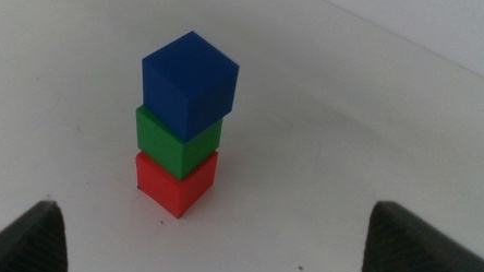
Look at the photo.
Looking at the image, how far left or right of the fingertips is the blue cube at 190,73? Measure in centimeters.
0.7 cm to the left
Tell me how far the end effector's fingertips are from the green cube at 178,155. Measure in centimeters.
approx. 24.9 cm
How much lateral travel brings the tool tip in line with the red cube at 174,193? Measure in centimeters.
1.9 cm to the left
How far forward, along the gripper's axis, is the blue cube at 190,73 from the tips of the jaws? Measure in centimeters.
approx. 21.6 cm
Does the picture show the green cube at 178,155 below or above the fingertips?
above
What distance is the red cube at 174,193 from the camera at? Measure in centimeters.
approx. 40.5 cm
